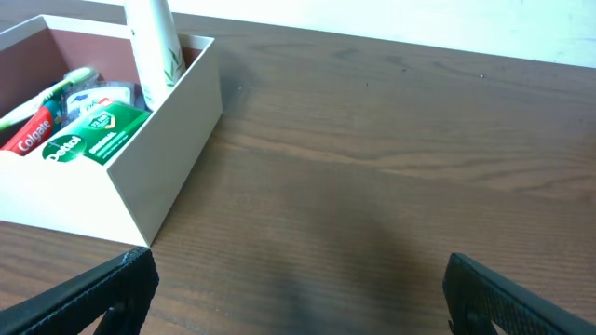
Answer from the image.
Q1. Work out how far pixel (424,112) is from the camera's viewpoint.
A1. Looking through the camera, pixel (424,112) is about 16 inches away.

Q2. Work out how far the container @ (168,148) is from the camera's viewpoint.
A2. Looking through the camera, the container @ (168,148) is about 10 inches away.

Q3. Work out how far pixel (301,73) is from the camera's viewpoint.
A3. Looking through the camera, pixel (301,73) is about 18 inches away.

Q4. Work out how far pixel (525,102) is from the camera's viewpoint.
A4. Looking through the camera, pixel (525,102) is about 17 inches away.

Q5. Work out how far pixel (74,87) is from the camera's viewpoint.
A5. Looking through the camera, pixel (74,87) is about 13 inches away.

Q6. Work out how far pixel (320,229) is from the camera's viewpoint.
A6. Looking through the camera, pixel (320,229) is about 10 inches away.

